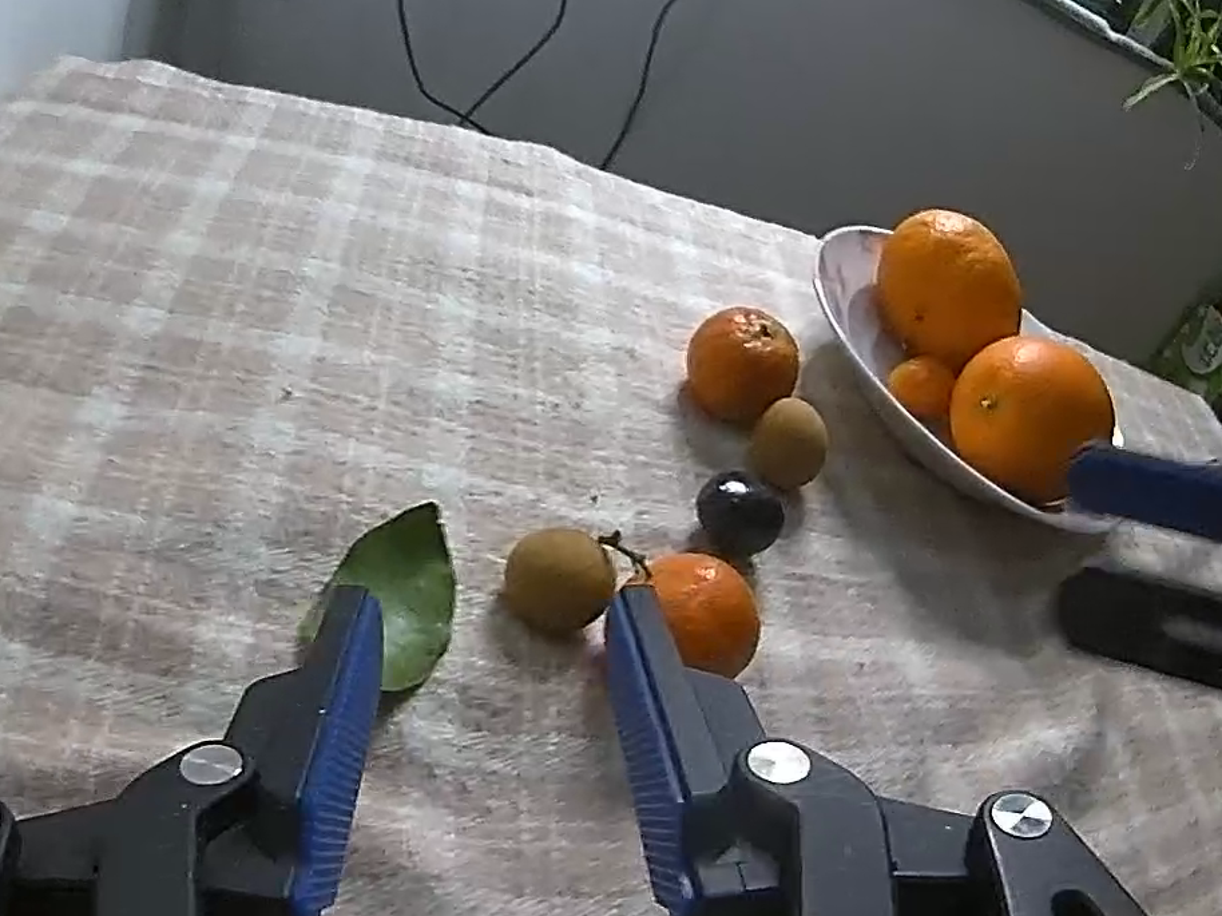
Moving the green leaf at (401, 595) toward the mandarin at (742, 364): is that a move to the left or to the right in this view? right
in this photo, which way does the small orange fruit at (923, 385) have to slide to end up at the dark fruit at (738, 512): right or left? left
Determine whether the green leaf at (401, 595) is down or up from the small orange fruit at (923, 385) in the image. down
